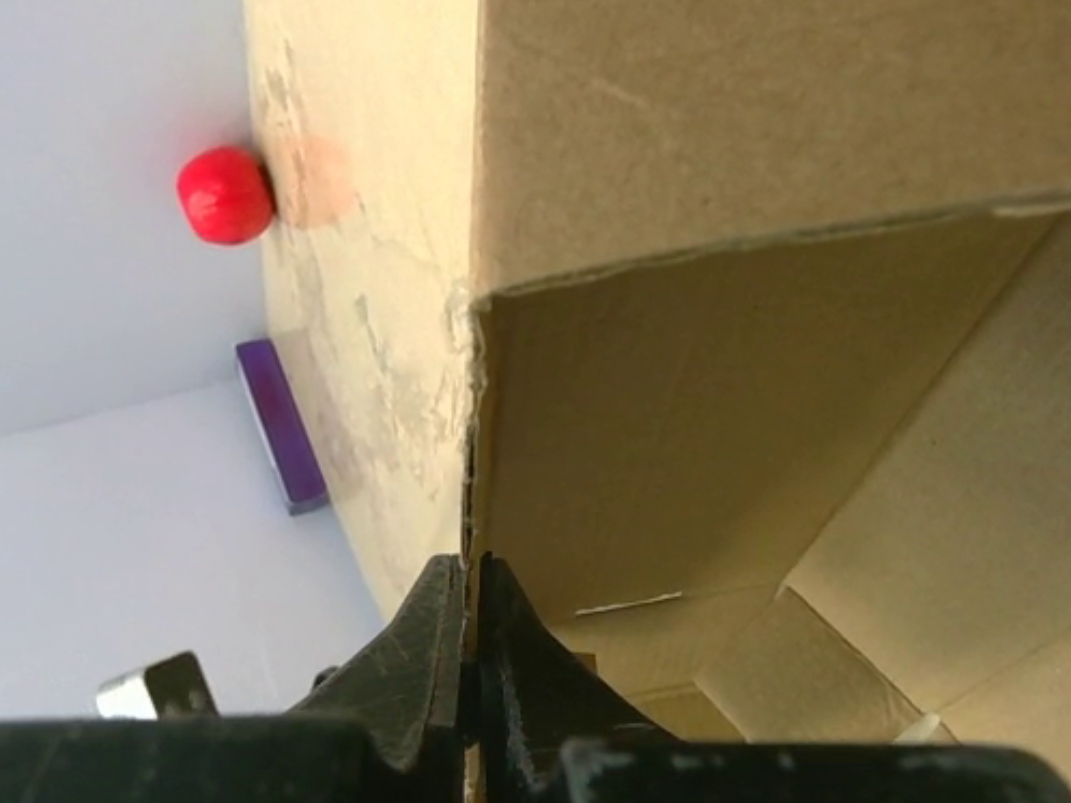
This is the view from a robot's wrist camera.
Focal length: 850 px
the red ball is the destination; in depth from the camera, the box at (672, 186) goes farther
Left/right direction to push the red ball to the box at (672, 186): right.
